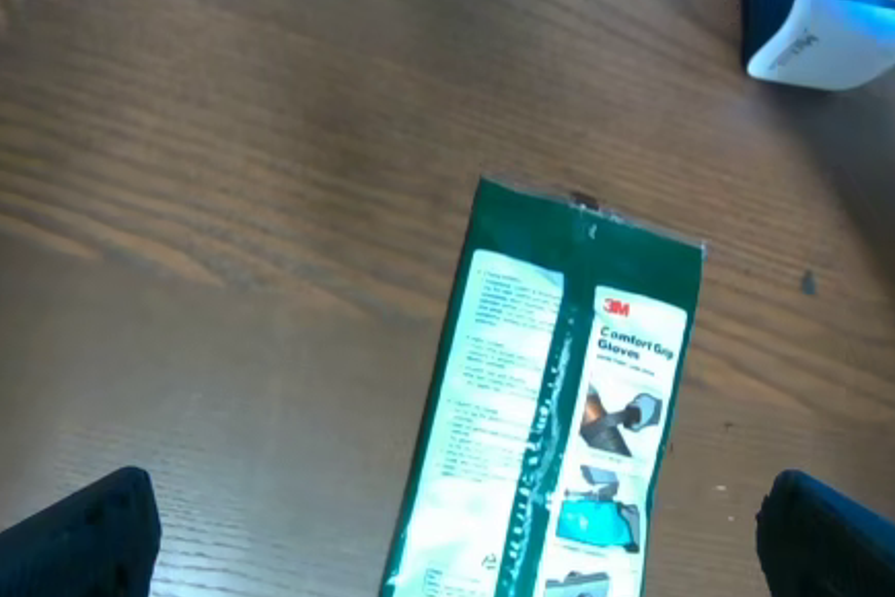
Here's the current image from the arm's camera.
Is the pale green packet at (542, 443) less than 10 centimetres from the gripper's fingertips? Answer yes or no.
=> No.
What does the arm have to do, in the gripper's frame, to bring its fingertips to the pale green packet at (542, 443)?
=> 4.7 centimetres right, then 16.3 centimetres down, then 20.4 centimetres forward.
